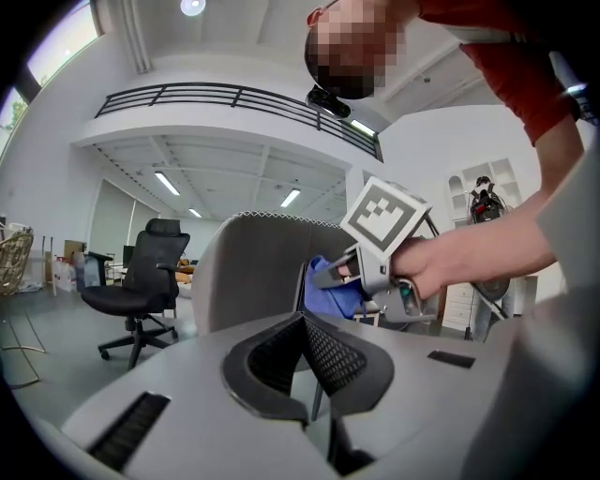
- the cloth at pixel x=331, y=295 z-depth (centimetres): 21.1
- the point at x=352, y=169 z-depth (centimetres): 229.1
- the point at x=304, y=296 z-depth (centimetres): 25.4
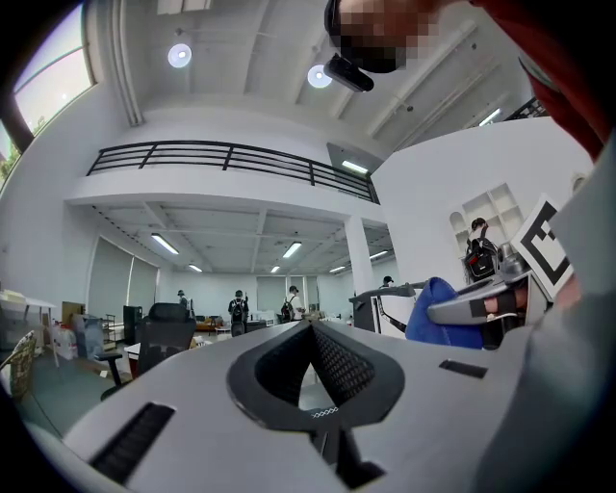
- the point at x=438, y=310 z-depth (centimetres): 13.1
- the point at x=440, y=287 z-depth (centimetres): 14.7
